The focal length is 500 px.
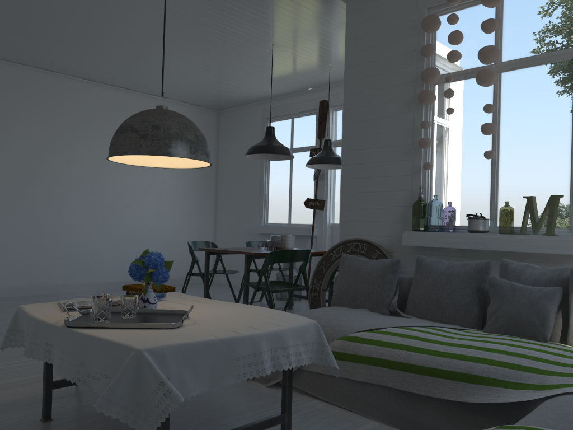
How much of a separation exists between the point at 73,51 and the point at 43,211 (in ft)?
8.70

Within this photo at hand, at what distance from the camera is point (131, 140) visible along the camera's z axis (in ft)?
8.69

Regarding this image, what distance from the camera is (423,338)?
10.7ft

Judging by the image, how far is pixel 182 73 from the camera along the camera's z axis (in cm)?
808

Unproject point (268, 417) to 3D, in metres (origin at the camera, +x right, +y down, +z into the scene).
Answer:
(-0.09, 1.01, 2.59)

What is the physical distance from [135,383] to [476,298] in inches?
103

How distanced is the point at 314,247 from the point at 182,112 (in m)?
3.95

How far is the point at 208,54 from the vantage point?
7.12 m

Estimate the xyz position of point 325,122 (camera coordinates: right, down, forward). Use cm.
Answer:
(67, -173, 847)

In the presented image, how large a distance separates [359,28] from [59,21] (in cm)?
370

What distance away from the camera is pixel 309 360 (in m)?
2.76

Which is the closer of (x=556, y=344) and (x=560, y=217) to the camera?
(x=556, y=344)

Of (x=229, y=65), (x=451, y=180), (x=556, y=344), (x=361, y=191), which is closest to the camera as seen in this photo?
(x=556, y=344)

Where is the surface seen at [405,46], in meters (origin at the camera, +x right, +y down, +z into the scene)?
(1.15, -1.71, 4.79)

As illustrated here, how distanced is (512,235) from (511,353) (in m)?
1.30

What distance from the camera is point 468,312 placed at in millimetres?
3671

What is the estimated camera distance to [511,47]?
416 centimetres

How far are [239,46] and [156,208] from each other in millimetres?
4009

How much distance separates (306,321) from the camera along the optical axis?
9.13ft

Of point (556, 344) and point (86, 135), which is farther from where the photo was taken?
point (86, 135)

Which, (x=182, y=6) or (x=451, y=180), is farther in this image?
(x=182, y=6)

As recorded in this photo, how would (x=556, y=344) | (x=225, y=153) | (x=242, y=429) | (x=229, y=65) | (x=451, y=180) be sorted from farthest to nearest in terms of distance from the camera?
(x=225, y=153) → (x=229, y=65) → (x=451, y=180) → (x=556, y=344) → (x=242, y=429)

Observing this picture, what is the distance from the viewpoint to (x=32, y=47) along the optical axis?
7054 millimetres
